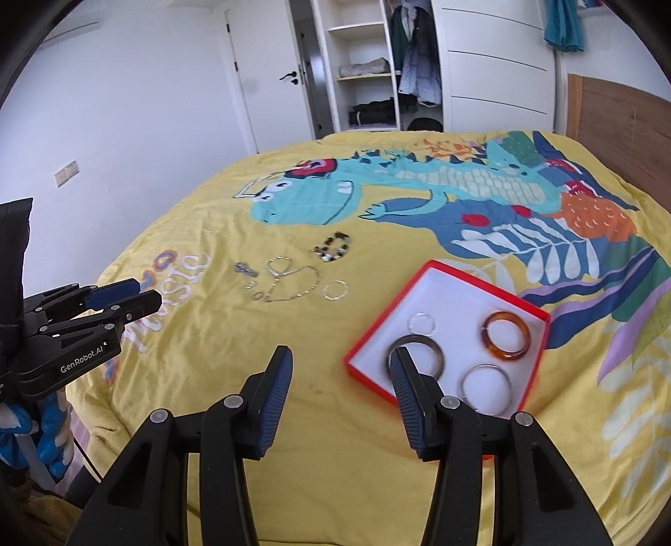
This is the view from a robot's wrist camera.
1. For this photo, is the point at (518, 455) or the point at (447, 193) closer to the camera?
The point at (518, 455) sits closer.
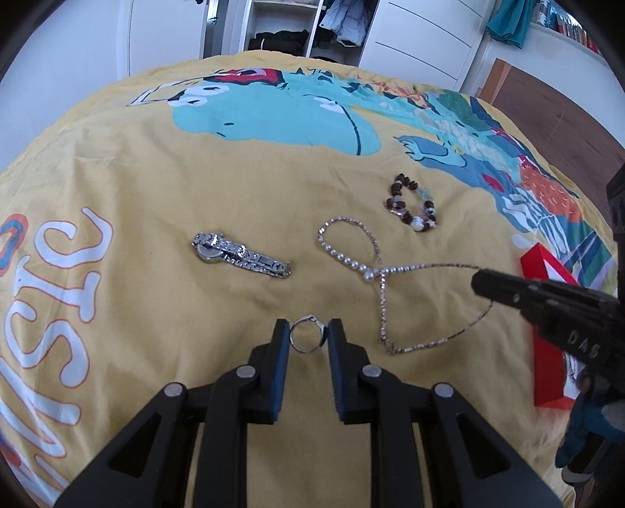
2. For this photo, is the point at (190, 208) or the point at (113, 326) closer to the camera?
The point at (113, 326) sits closer.
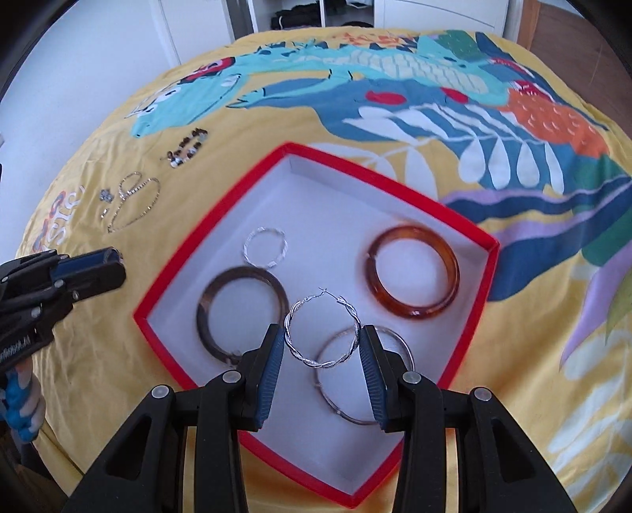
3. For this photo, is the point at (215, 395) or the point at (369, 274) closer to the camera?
The point at (215, 395) sits closer.
